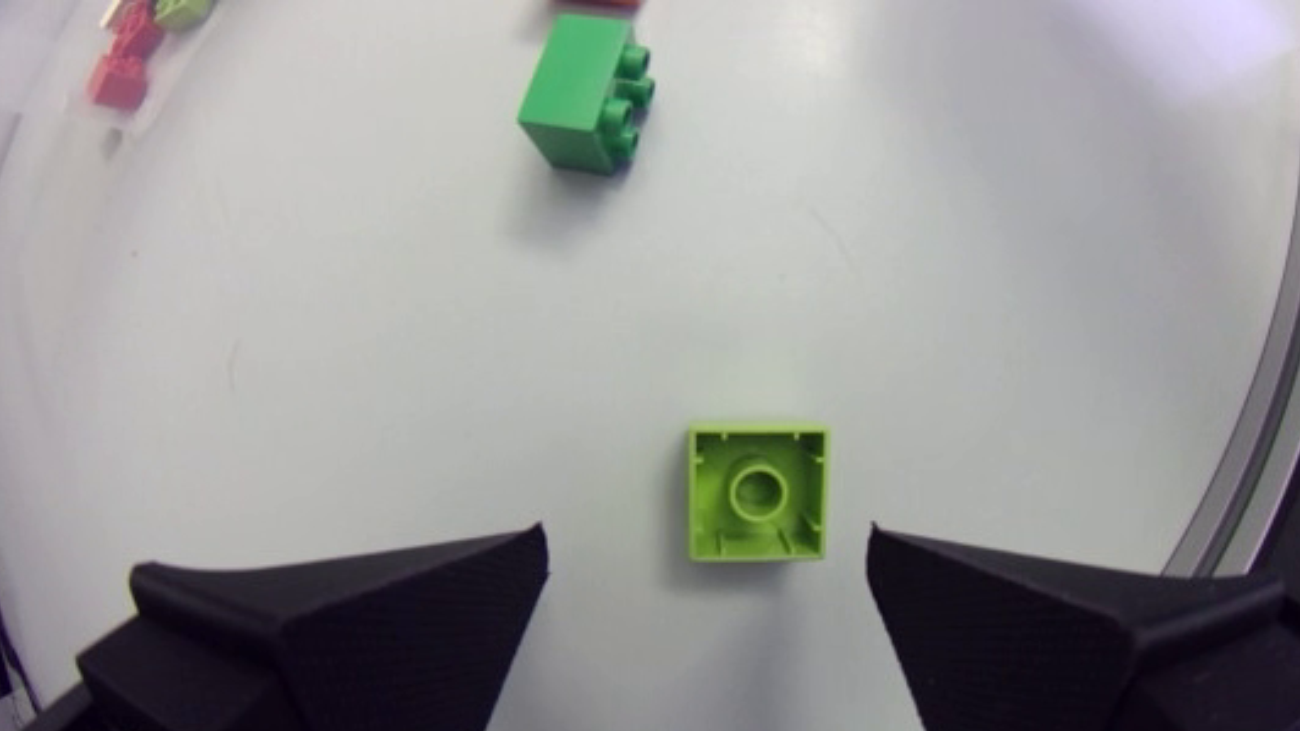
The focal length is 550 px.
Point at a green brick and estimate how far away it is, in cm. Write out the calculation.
Location: (758, 463)
Endpoints: (690, 492), (824, 492)
Apparent span = 824 − 690 = 134 px
Physical span ≈ 3.2 cm
Depth = focal length × physical span ÷ apparent span = 550 × 3.2 ÷ 134 = 13.1 cm
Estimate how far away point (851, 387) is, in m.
0.144
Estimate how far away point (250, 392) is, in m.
0.144
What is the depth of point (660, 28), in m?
0.137
